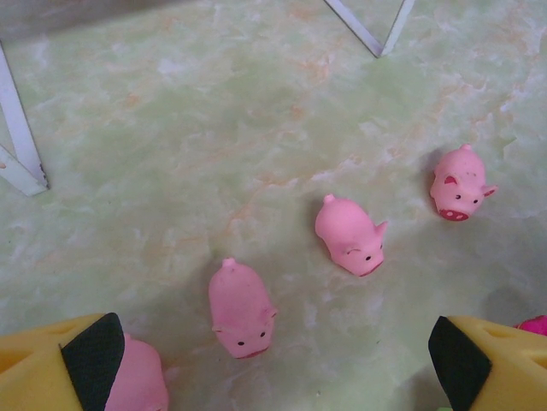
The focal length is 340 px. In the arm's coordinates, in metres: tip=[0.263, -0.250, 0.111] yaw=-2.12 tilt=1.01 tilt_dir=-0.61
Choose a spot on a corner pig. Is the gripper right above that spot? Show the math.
Corner pig: at (141, 385)
Where the gripper would land: (261, 342)
Gap right in the picture ≈ -0.053 m
Gap up in the picture ≈ -0.019 m
Picture right, in the arm's axes = (cos(yaw), sin(yaw)) = (cos(-2.12), sin(-2.12)) = (-0.522, -0.853)
Picture up, in the arm's axes = (-sin(yaw), cos(yaw)) = (0.853, -0.522)
Move = gap right * picture right + gap up * picture up = -0.053 * (-0.522, -0.853) + (-0.019) * (0.853, -0.522) = (0.011, 0.055) m
New position = tip + move = (0.263, -0.250) + (0.011, 0.055) = (0.274, -0.195) m
Length of the move = sqrt(0.011^2 + 0.055^2) = 0.056 m
Lined up (within 0.02 m)? 0.056 >= 0.02, so no
